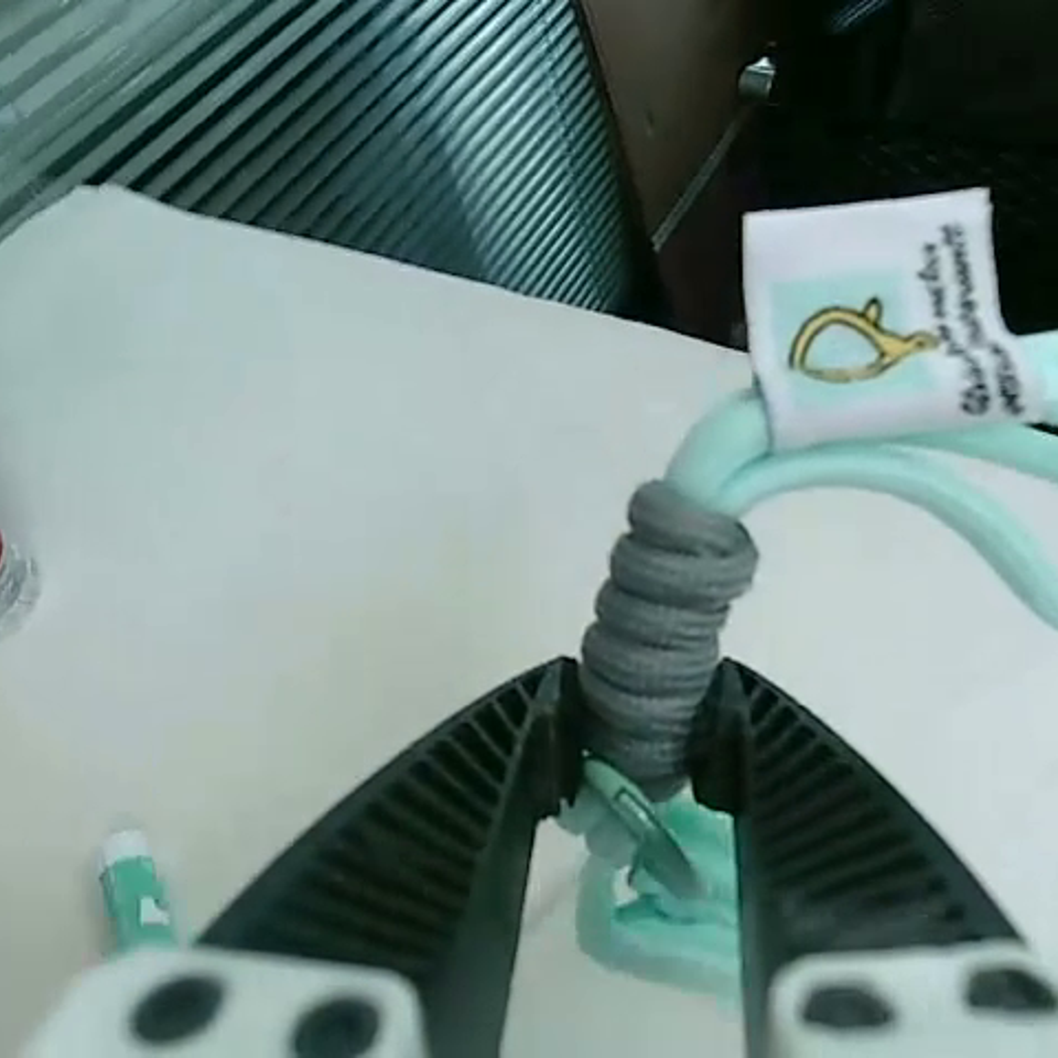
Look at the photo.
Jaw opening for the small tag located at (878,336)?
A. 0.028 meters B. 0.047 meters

A

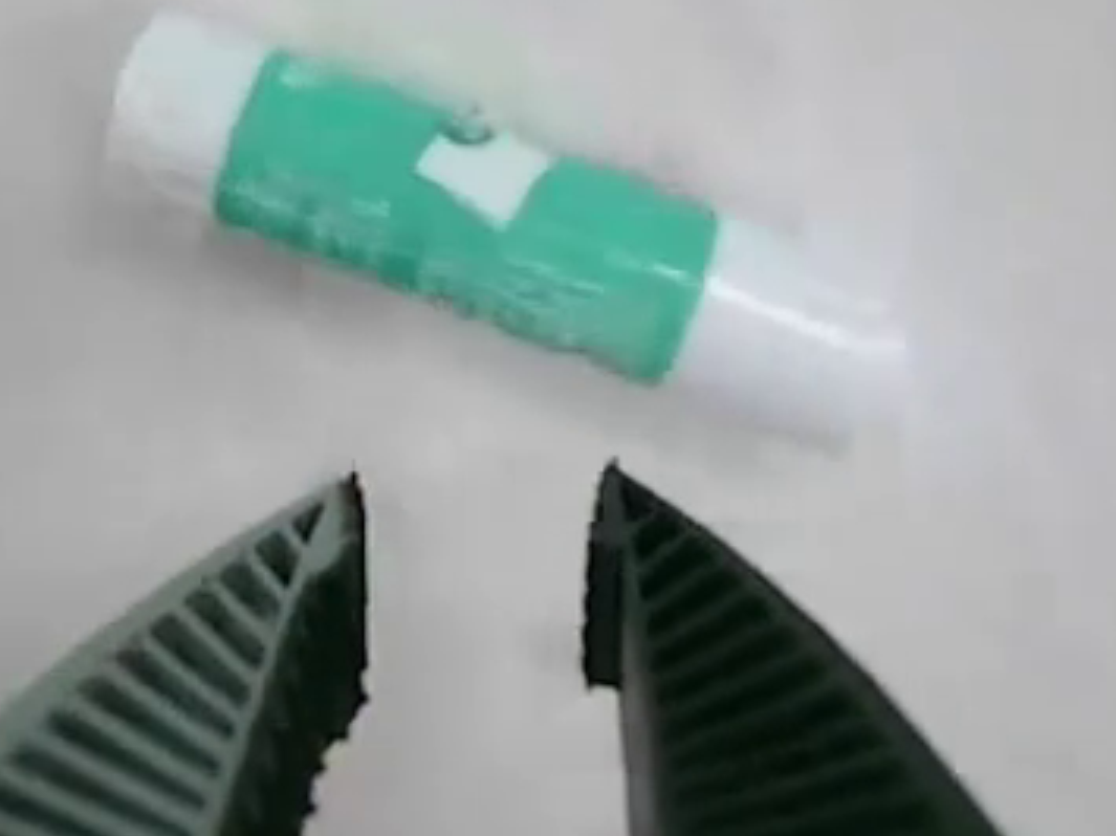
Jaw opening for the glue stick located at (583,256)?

0.019 meters

